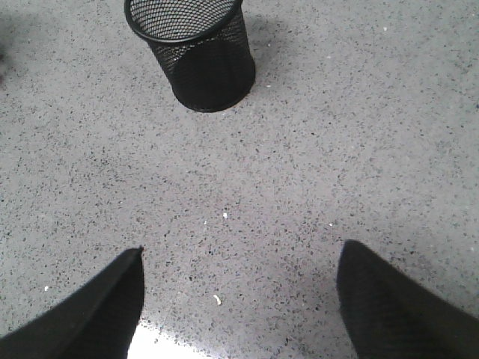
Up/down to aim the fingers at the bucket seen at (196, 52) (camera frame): up
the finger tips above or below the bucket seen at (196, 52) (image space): below
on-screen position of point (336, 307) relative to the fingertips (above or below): below
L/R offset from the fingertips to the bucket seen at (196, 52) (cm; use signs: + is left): 3.1
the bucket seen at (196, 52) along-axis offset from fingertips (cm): 18.0
